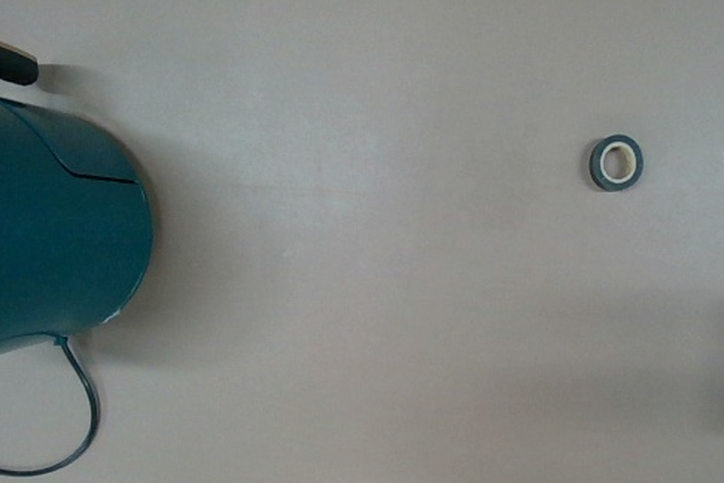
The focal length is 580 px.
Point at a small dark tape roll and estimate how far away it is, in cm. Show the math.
Location: (618, 142)
Endpoints: (615, 134), (615, 190)
Apparent size = 190 − 134 = 56 px
Real size ≈ 5.5 cm
Distance from the camera = focal length × real size / apparent size = 580 × 5.5 / 56 = 57.0 cm
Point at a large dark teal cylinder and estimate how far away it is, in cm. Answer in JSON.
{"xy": [57, 200], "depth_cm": 47.6}
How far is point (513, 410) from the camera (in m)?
0.634
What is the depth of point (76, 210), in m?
0.499
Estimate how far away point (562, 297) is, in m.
0.616
